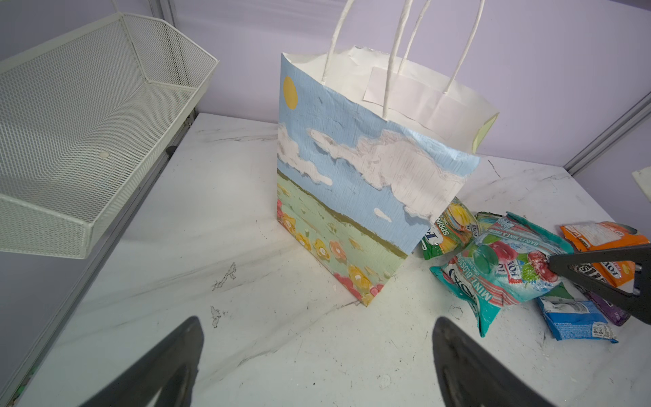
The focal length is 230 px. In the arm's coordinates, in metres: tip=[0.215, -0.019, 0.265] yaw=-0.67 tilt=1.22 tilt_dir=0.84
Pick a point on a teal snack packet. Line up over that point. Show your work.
Teal snack packet: at (498, 274)
Spot straight below the gripper: (285, 396)
Error right in the image: about 0.254 m
Error up in the image: about 0.104 m
Image right, in the arm's axes = (cos(yaw), sin(yaw)) = (cos(-0.67), sin(-0.67)) = (0.784, -0.621)
Image up, in the arm's axes = (-sin(yaw), cos(yaw)) = (0.621, 0.784)
Move = error right * image right + error up * image up = 0.254 * (0.784, -0.621) + 0.104 * (0.621, 0.784) = (0.264, -0.076) m
Goal = tip + move = (0.215, -0.019) + (0.264, -0.076) = (0.479, -0.095) m
Length of the move = sqrt(0.264^2 + (-0.076)^2) = 0.275 m
Lined up already (within 0.02 m)? 0.275 >= 0.02, so no
